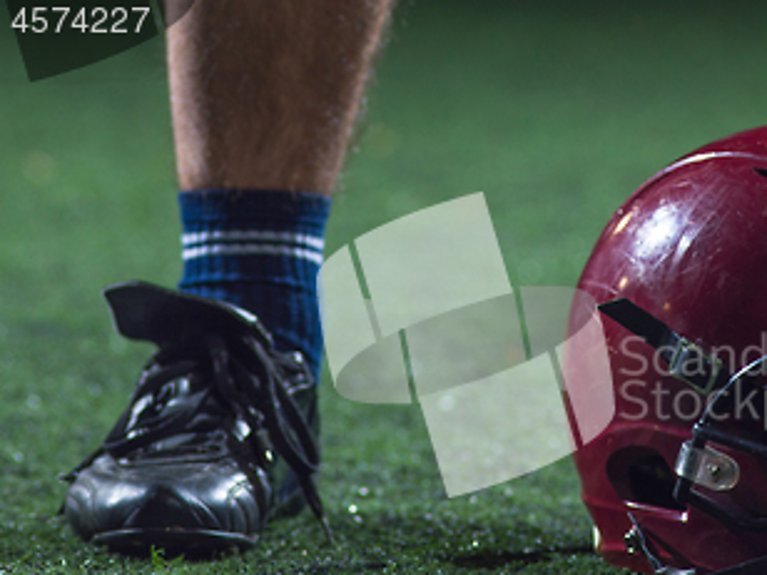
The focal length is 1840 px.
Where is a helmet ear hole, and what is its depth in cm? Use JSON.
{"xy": [643, 476], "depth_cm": 104.2}
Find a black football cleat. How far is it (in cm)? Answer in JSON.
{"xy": [197, 434], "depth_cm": 112.4}
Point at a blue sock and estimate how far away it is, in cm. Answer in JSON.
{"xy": [260, 257], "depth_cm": 119.3}
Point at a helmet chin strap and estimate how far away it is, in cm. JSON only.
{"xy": [735, 573], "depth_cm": 95.9}
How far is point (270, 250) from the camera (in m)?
1.20
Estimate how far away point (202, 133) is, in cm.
121.2
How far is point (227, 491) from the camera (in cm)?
108.3
